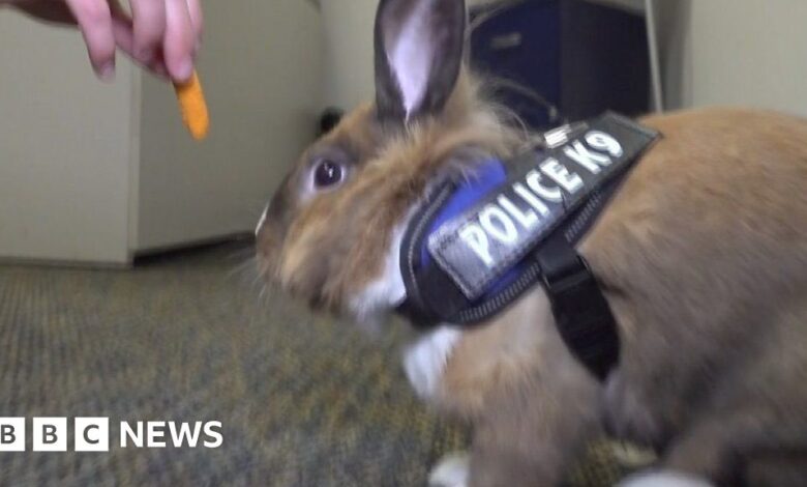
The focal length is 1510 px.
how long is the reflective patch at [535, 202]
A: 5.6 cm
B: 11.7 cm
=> B: 11.7 cm
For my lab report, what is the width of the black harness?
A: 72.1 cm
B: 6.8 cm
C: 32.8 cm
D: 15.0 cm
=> D: 15.0 cm
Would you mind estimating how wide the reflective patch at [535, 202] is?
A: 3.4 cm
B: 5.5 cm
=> A: 3.4 cm
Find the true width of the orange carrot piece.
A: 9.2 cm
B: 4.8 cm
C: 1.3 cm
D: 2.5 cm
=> C: 1.3 cm
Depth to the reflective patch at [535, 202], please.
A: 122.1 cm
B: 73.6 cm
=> B: 73.6 cm
